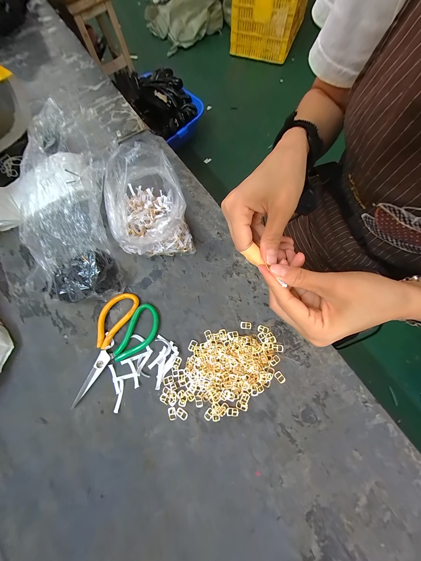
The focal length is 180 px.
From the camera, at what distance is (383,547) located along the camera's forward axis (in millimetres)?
243

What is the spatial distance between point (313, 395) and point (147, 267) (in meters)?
0.358

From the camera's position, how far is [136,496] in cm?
26.5

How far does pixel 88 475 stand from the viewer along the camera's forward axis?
10.87 inches

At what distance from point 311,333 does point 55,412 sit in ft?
1.328

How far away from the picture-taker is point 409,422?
0.862 meters

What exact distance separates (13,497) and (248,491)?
1.154 feet

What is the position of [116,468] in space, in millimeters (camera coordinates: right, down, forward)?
(-141, 282, 274)

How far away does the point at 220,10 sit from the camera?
1.475 metres

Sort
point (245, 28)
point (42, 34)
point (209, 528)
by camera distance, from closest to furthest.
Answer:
point (209, 528) < point (42, 34) < point (245, 28)

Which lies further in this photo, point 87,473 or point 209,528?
point 87,473

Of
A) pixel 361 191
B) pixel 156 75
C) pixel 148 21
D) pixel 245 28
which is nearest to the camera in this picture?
pixel 361 191

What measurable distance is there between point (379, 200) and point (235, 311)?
238mm

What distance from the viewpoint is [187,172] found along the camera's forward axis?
15.55 inches

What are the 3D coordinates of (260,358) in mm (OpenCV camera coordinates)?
(83, 128, 302)

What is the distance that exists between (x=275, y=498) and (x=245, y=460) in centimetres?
5.9

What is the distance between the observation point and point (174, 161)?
39.8cm

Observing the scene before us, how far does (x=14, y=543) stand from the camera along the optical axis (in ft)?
0.840

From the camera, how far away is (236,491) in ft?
0.852

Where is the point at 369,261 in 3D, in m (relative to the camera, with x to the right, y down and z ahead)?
(0.255, -0.030, 0.293)

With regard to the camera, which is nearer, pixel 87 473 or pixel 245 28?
pixel 87 473

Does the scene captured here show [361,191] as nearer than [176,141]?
Yes

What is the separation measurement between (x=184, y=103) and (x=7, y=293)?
1.416m
